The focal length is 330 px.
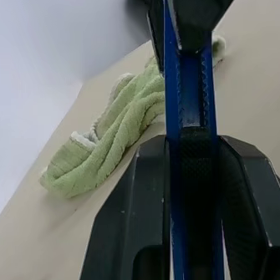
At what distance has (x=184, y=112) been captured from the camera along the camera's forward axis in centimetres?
9.5

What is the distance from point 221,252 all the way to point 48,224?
0.37 m

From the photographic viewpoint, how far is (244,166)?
7.2 centimetres

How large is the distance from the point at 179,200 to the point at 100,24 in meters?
0.81

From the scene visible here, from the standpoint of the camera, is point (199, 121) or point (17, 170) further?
point (17, 170)

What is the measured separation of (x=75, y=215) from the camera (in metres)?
0.39

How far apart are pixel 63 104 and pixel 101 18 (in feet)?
0.88

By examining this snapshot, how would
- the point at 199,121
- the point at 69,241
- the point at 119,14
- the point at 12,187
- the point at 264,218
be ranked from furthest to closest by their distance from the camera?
the point at 119,14
the point at 12,187
the point at 69,241
the point at 199,121
the point at 264,218

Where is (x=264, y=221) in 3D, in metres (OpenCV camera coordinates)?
(0.023, 0.015, 0.060)

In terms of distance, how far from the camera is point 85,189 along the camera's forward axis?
411mm

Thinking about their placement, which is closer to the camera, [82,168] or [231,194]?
[231,194]

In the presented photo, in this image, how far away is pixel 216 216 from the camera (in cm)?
8.8

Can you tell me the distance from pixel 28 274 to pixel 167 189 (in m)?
0.35

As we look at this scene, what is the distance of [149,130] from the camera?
371mm

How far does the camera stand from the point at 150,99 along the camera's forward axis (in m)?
0.38

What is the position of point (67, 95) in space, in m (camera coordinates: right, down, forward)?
(-0.159, -0.098, 0.737)

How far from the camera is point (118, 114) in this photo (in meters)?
0.41

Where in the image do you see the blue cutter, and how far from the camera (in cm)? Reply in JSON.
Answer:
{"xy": [188, 91], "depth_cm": 9.6}
